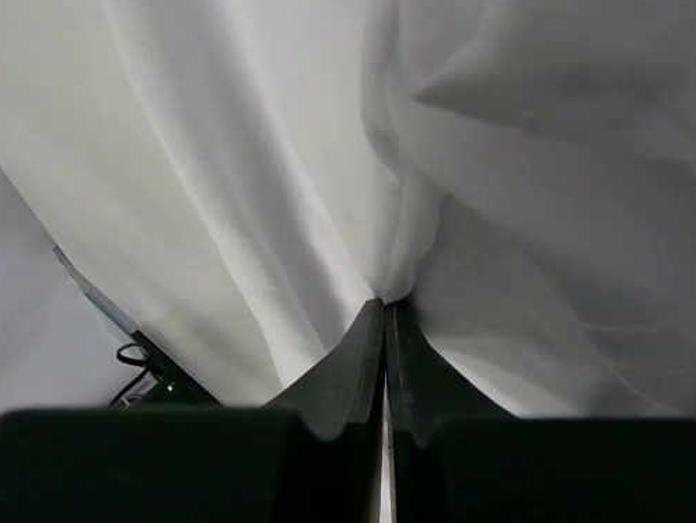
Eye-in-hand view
Between point (55, 327) and point (247, 219), how far is it, in centimetres? Tell me briefly. distance from point (247, 219) to point (55, 327) is roughly 69.2 cm
I want to know how far point (223, 366) is from the camera. (in centimetres) Tell me briefly. Point (223, 366) appears at a camera distance of 39.5 cm.
Judging by depth only, is point (471, 45) nearer to the viewer than point (247, 219)? Write 1 for yes and 0 for no. 1
How far is point (443, 260) from where the picture was taken, in centimetres? Tell me briefly. Seen from the camera, point (443, 260) lies at a depth of 12.8 cm.
Please report the distance between the lens and point (55, 327). (in centimetres) Tell me briefly. The estimated depth of point (55, 327) from the camera is 77.1 cm.
How far is point (443, 260) from point (471, 45), in centimetres? Tell me briefly. Point (471, 45) lies at a distance from point (443, 260) of about 5.4 cm.
What depth would a depth sensor at the camera report for point (591, 248), in centimetres? Tell me briefly. Looking through the camera, point (591, 248) is about 9.4 cm away.
